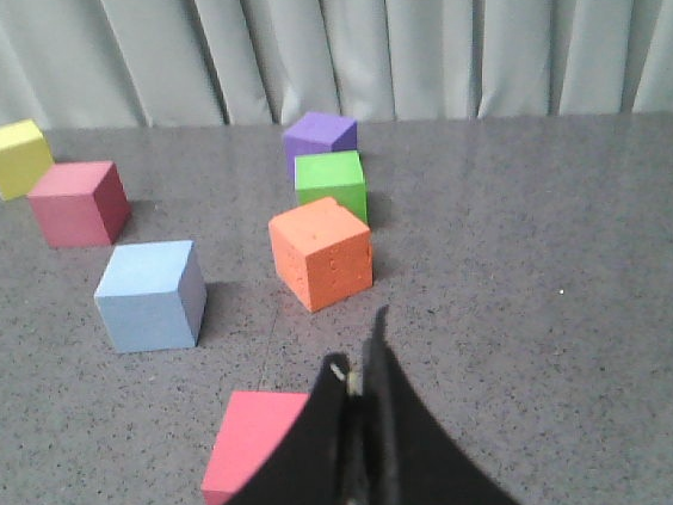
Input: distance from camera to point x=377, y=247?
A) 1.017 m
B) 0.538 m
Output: B) 0.538 m
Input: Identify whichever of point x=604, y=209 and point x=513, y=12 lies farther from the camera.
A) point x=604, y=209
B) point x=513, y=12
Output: B) point x=513, y=12
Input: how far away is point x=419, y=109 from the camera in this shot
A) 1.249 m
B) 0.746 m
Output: B) 0.746 m
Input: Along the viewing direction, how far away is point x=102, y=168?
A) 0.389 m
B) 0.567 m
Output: B) 0.567 m
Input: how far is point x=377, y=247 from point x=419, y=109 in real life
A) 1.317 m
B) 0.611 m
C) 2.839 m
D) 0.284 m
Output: D) 0.284 m
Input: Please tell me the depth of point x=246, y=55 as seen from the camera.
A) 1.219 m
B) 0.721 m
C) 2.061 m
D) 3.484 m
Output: B) 0.721 m
